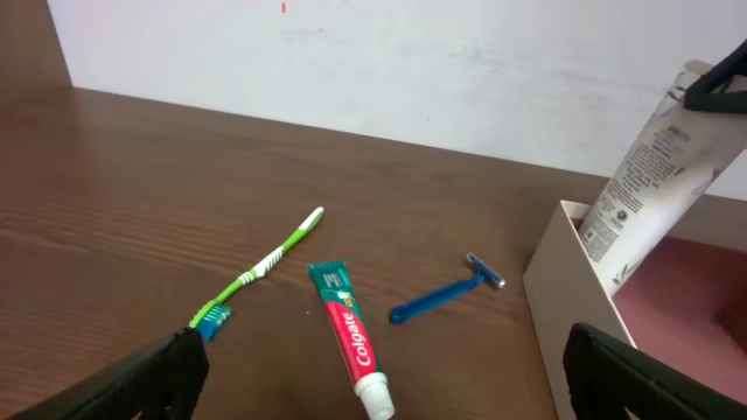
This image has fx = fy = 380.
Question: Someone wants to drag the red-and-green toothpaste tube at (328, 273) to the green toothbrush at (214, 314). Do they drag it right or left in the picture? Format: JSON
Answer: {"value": "left"}

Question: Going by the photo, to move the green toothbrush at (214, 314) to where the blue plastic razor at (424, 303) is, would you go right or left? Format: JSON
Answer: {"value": "right"}

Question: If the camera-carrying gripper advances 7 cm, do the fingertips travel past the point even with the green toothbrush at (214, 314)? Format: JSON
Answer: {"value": false}

